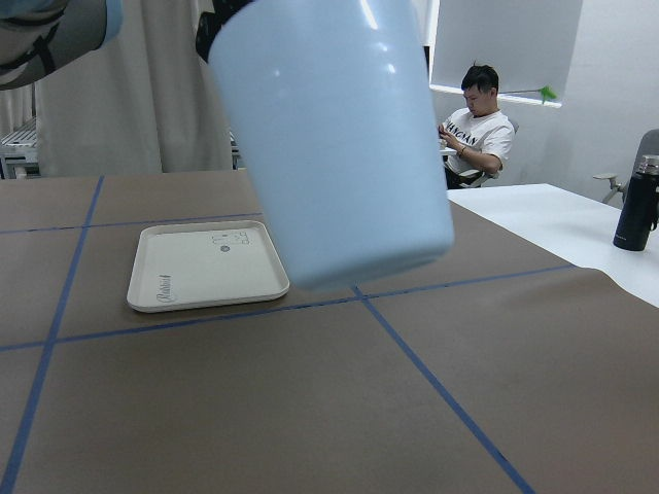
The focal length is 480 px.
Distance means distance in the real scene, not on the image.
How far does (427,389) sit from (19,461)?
0.382 meters

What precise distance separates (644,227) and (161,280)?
110.7 centimetres

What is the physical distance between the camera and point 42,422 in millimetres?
441

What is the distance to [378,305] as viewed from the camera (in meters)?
0.669

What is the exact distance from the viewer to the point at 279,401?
0.479 meters

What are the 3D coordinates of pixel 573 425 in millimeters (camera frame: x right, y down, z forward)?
(236, 175, 462)

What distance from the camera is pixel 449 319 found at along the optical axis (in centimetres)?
64.0

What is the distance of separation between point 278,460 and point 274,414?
57 mm

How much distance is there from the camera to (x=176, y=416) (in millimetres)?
455

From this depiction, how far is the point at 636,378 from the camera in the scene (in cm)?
53.4

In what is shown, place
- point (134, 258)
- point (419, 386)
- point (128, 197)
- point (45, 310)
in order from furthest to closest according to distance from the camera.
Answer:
point (128, 197)
point (134, 258)
point (45, 310)
point (419, 386)

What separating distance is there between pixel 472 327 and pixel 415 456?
0.798 feet

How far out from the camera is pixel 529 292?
0.718 meters

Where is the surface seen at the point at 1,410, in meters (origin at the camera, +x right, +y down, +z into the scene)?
(-0.315, 0.158, 0.453)

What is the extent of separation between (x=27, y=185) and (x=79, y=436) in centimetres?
93.1

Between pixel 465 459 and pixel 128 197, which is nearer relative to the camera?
pixel 465 459

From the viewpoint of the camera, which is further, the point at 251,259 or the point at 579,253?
the point at 579,253

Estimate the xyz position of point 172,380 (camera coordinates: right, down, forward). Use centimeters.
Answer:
(-16.7, 14.3, 50.4)

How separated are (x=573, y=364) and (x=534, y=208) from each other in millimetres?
1024

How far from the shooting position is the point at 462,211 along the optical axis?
1080 millimetres

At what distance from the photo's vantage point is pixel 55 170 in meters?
1.756

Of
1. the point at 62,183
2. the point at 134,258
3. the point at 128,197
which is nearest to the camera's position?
the point at 134,258
